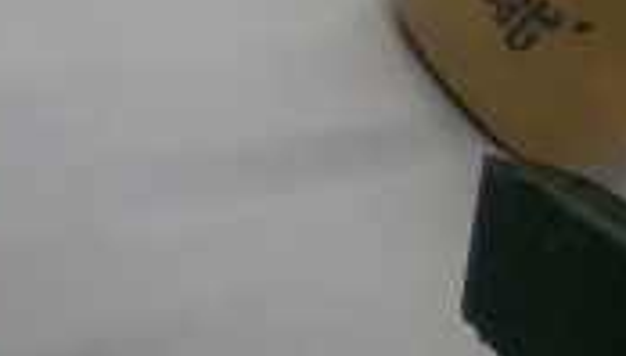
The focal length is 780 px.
So which is further, the tan cup near <595, 16> or the spot at <142, 275>?
=> the tan cup near <595, 16>
Going by depth from the camera, is the spot at <606, 23> the nearer one relative to the spot at <30, 156>? Answer yes or no.
=> no
The spot at <390, 257> and the spot at <440, 156>: which one is nearer to the camera?
=> the spot at <390, 257>
Along the viewing direction, how far away is the spot at <124, 52>? A rough figure will do.
=> approximately 0.18 m
